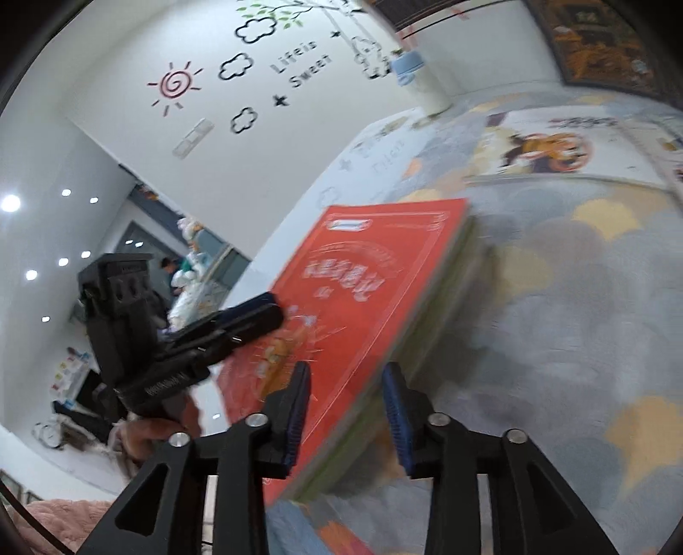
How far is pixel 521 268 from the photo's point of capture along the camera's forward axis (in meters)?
0.143

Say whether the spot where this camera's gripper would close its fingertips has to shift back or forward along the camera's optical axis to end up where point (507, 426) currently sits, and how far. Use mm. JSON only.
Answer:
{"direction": "back", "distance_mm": 32}

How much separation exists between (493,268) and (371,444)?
0.466ft

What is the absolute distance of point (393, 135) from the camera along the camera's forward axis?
450mm

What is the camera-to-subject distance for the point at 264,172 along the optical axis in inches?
51.04

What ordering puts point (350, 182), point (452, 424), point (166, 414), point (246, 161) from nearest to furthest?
point (452, 424)
point (166, 414)
point (350, 182)
point (246, 161)

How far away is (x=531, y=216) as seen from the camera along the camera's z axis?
152mm

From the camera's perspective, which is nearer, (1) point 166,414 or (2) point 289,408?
(2) point 289,408

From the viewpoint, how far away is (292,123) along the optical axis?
4.203 ft

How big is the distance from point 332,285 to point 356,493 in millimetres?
142

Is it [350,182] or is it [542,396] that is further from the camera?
[350,182]

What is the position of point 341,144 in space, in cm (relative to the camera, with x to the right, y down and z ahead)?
(-1.0, -98.7, 144.3)

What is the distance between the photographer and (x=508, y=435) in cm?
6.0

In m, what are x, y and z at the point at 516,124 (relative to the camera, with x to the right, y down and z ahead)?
(0.207, -0.211, 0.208)

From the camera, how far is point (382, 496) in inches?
4.90

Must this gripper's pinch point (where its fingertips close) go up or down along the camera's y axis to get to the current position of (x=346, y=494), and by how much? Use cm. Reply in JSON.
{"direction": "down", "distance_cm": 9.0}

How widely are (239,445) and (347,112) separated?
6.085 feet

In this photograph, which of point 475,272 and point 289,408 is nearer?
point 289,408

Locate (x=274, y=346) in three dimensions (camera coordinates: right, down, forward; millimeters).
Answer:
(-49, 32, 185)

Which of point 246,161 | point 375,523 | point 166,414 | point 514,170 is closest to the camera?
point 375,523

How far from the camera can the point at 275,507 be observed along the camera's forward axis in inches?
6.45

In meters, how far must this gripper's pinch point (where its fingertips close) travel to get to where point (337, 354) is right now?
0.015

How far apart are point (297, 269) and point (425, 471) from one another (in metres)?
0.195

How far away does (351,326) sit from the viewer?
0.482ft

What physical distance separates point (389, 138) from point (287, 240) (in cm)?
29.5

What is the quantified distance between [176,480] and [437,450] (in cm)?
7.4

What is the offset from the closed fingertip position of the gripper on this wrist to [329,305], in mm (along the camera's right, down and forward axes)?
(-10, -34, 42)
